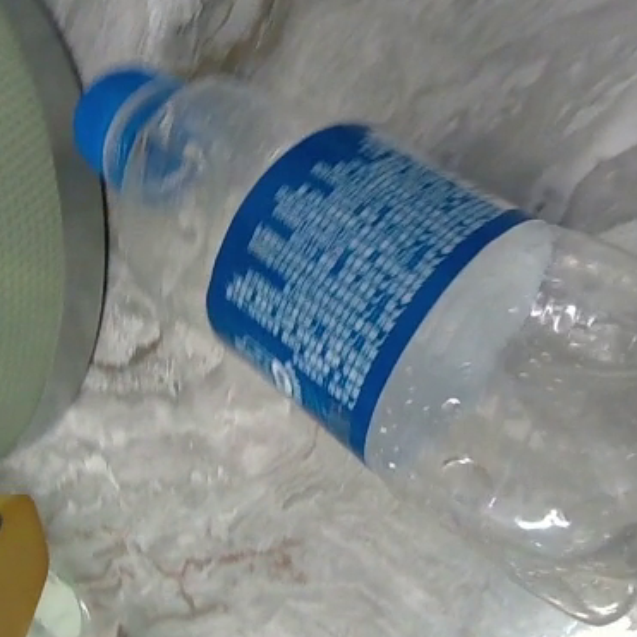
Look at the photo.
Query: Distance the end effector must still advance to draw level with the stray bottle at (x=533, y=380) in mm? Use a full sentence.
Result: Projected onto the approach axis, the distance from the fingertips to the stray bottle comes to 13mm.
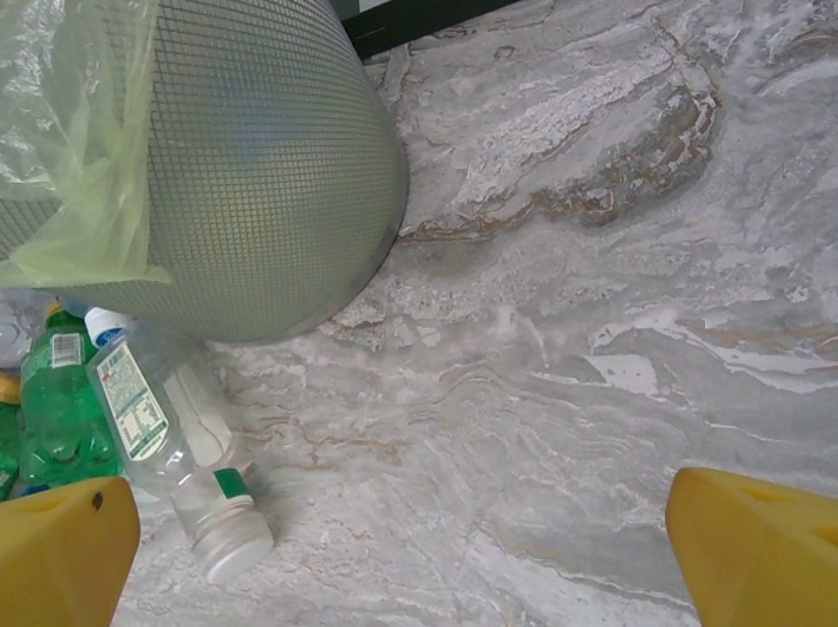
Query: Distance the end effector must still advance to draw level with the green bottle at (x=67, y=440) in mm? Use a full sentence.
Result: Projected onto the approach axis, the distance from the fingertips to the green bottle at (x=67, y=440) comes to 190mm.
